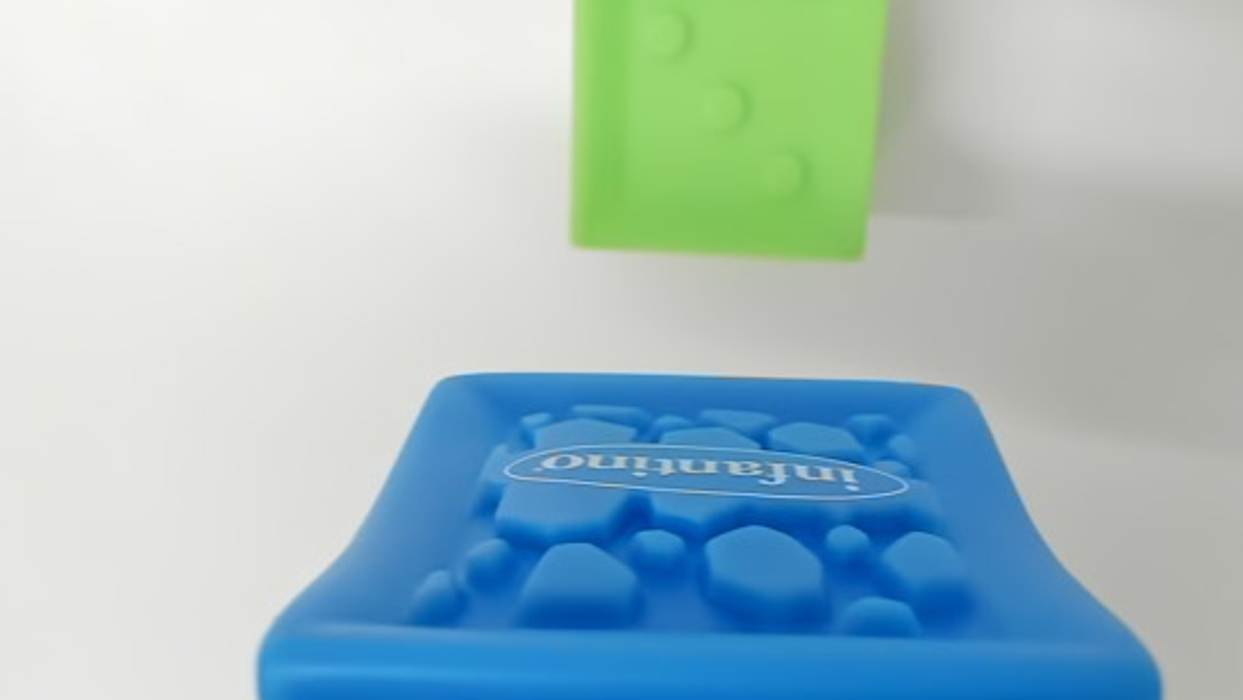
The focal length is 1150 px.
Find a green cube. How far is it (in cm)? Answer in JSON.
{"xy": [728, 96], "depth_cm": 20.3}
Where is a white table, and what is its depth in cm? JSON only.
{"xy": [196, 144], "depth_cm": 25.4}
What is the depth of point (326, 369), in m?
0.27
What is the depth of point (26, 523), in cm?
27.9
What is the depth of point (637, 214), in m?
0.21
